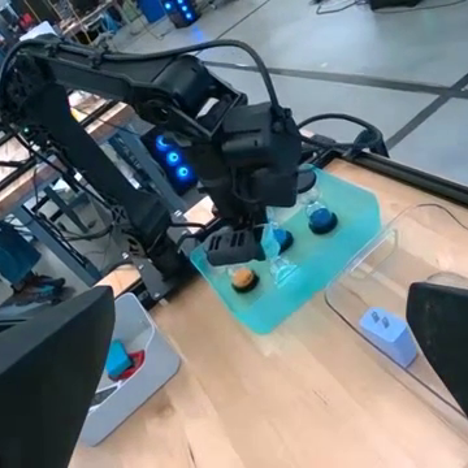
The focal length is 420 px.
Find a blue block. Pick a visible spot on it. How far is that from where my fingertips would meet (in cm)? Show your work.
Where the fingertips would meet: pixel (268, 302), depth ≈ 10.9 cm
Blue block: pixel (386, 330), depth ≈ 43.5 cm
Ahead = object depth - fingertip depth = 43.5 - 10.9 = 32.6 cm
Right of the fingertips ≈ 15.5 cm
Down from the fingertips ≈ 8.6 cm
Distance = √(ahead² + right² + down²) = √(32.6² + 15.5² + 8.6²) = 37.1 cm
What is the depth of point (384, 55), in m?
2.809
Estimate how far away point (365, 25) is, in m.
3.286
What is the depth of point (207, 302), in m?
0.693
